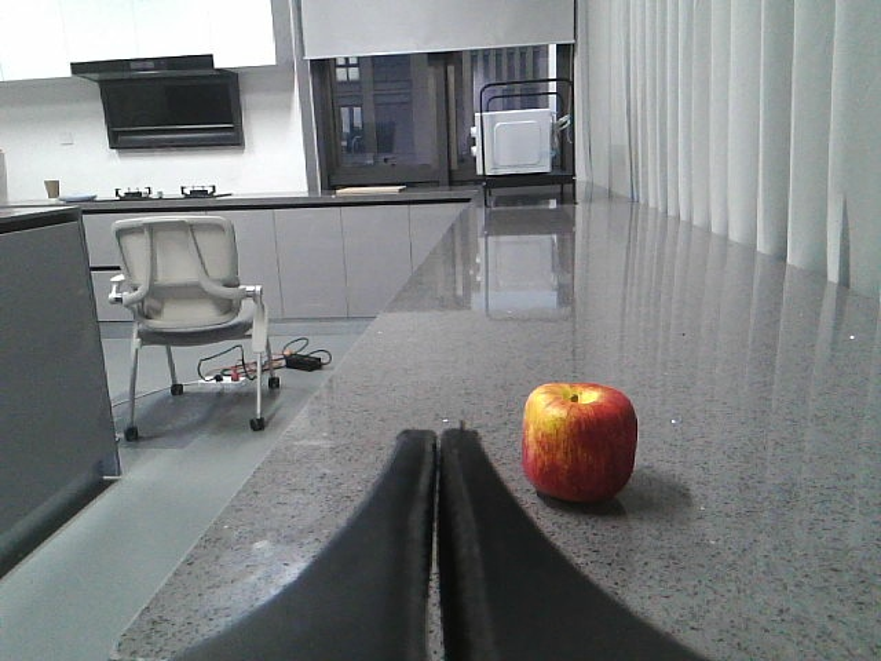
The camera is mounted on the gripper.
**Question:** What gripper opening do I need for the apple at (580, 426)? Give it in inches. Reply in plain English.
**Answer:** The estimated width of the apple at (580, 426) is 2.6 in.

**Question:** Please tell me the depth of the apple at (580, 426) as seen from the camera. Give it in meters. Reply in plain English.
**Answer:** From the lens, the apple at (580, 426) is about 0.387 m away.

